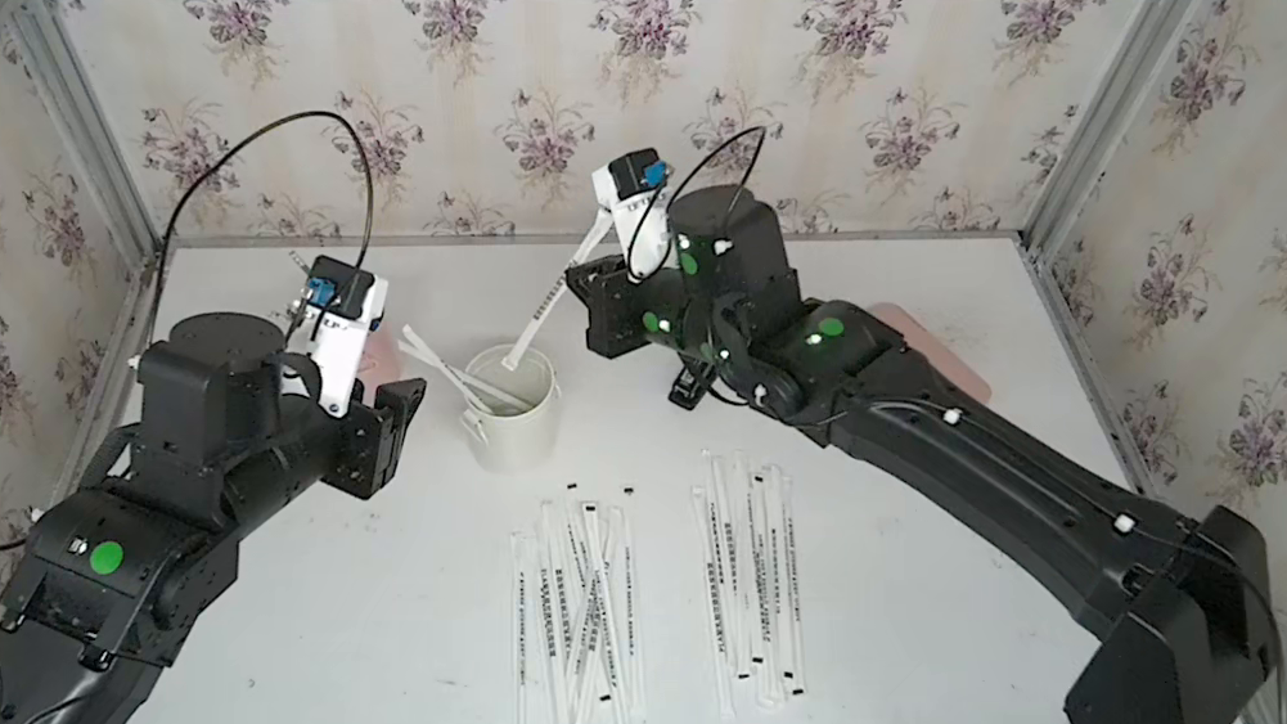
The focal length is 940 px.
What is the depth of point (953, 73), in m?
1.102
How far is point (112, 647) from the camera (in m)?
0.415
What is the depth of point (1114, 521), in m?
0.474
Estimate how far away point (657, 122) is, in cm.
114.8
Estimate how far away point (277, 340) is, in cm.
49.3
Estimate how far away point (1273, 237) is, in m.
0.896
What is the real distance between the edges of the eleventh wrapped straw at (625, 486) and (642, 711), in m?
0.223
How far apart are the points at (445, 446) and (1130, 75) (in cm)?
87.7
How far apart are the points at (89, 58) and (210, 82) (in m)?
0.131
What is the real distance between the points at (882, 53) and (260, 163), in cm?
75.6
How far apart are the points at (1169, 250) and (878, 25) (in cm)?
40.7
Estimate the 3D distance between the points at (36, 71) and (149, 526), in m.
0.782
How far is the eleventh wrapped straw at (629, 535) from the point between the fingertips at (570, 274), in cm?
31.3
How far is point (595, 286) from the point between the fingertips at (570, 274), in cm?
10.9
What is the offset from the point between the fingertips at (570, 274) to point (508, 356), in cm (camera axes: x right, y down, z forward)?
-5.8, 7.2, 10.5
